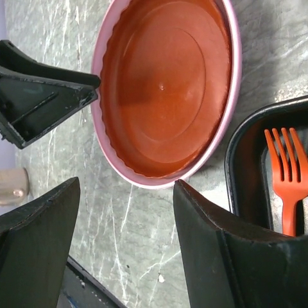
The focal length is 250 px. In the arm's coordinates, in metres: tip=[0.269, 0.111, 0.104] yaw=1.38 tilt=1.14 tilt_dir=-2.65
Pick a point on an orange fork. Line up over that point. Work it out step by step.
Orange fork: at (286, 173)
Spot straight below the gripper: (199, 173)
Error right in the picture ≈ 0.051 m
Error up in the picture ≈ 0.005 m
Picture right, in the arm's axes = (cos(yaw), sin(yaw)) = (cos(1.38), sin(1.38)) = (0.190, 0.982)
Picture up, in the arm's axes = (-sin(yaw), cos(yaw)) = (-0.982, 0.190)
Move = error right × picture right + error up × picture up = 0.051 × (0.190, 0.982) + 0.005 × (-0.982, 0.190) = (0.005, 0.051) m
New position = tip + move = (0.269, 0.111) + (0.005, 0.051) = (0.274, 0.162) m
Length of the move = √(0.005² + 0.051²) = 0.051 m
Lined up before moving (within 0.02 m)? 0.051 ≥ 0.02, so no
